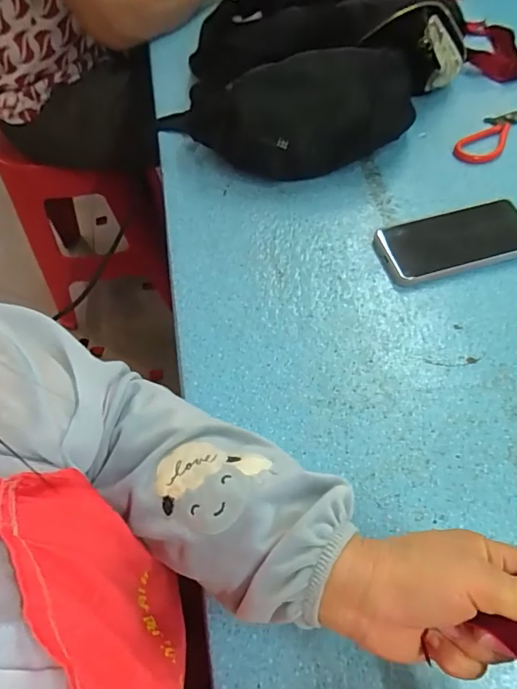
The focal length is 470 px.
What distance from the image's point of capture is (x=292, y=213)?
537 mm

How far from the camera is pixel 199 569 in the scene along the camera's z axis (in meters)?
0.271

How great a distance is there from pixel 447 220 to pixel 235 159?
0.251m

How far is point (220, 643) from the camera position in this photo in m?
0.308

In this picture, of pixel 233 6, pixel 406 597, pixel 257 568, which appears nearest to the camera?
pixel 406 597

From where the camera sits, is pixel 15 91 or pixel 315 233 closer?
pixel 315 233

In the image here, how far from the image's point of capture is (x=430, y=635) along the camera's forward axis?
237mm

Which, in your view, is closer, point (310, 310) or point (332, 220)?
point (310, 310)

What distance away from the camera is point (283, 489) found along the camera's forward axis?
26.8cm

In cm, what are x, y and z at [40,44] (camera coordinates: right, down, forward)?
(-32.2, -44.4, 77.1)

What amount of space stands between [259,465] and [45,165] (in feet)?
2.898

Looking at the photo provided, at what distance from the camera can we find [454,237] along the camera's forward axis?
1.607 ft

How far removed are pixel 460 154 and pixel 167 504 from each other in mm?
537

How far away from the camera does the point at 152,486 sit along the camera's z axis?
0.929ft

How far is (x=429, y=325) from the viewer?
445 mm

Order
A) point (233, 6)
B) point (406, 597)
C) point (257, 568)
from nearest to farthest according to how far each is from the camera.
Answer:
point (406, 597)
point (257, 568)
point (233, 6)

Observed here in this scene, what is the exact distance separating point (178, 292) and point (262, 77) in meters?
0.252

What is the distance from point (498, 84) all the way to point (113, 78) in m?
0.611

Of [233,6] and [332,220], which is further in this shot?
[233,6]

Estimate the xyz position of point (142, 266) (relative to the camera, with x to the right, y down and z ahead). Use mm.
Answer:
(-266, -176, 1137)

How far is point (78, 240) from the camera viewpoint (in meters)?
1.445

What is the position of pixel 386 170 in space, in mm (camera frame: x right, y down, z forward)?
(157, -207, 572)

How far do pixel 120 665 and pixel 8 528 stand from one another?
87 millimetres
